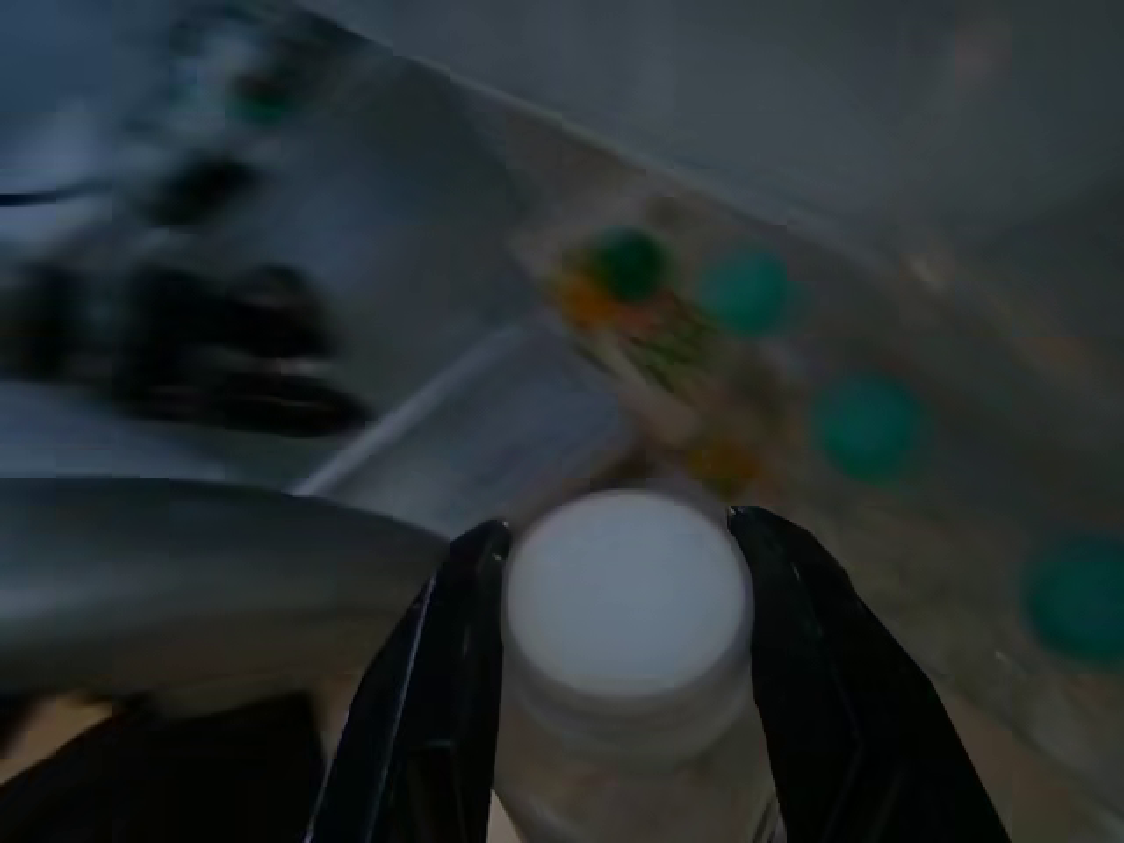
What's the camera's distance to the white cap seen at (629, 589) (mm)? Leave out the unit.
90

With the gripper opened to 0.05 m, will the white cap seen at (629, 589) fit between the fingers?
yes

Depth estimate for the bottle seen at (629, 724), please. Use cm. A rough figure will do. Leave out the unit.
8

